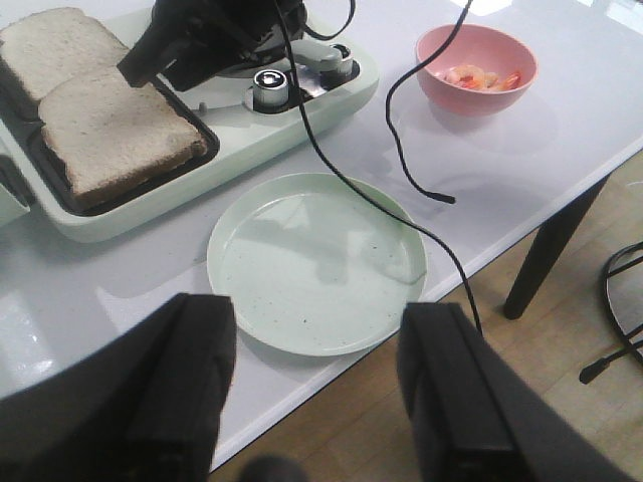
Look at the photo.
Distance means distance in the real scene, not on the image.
Now find how far pixel (52, 246) is from pixel (617, 209). Use a full sentence.

The 3D distance between pixel (617, 209) and pixel (52, 246) comes to 168.2cm.

Determine the distance from pixel (2, 357) to pixel (225, 253). Use a full sentence.

The direct distance between pixel (2, 357) and pixel (225, 253) works out to 17.8cm.

What's the z-distance of pixel (553, 21) from the camera? Use a full sentence.

Relative to the camera, pixel (553, 21) sits at a depth of 72.1cm.

